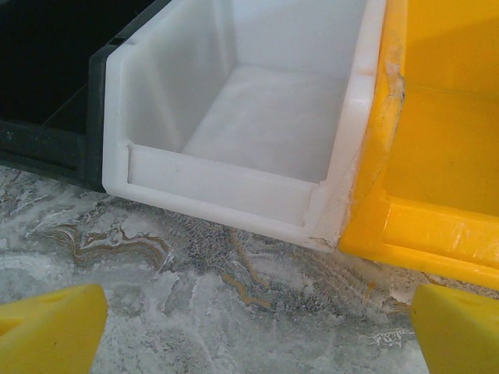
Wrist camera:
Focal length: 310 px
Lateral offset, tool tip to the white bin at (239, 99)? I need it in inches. 0.6 in left
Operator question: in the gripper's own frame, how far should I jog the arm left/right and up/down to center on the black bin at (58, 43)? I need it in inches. 6.1 in left / 2.8 in up
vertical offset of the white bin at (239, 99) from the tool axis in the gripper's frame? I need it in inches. 1.2 in up
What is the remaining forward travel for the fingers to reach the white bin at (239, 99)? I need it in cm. ~18.4 cm
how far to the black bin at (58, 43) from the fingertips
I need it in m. ~0.255 m
